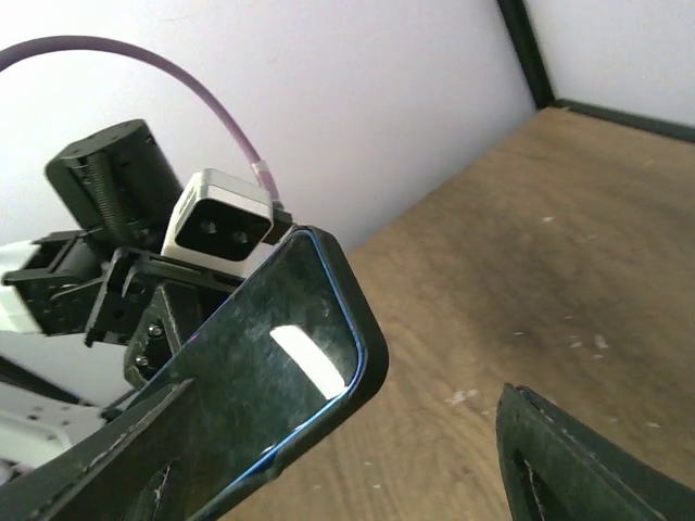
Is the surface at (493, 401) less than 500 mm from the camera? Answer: yes
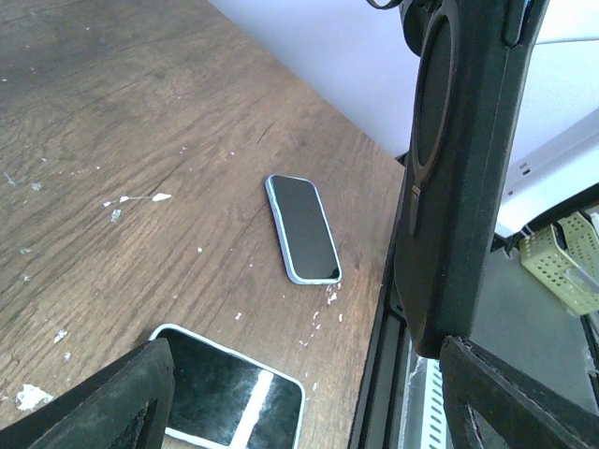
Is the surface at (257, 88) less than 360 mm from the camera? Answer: no
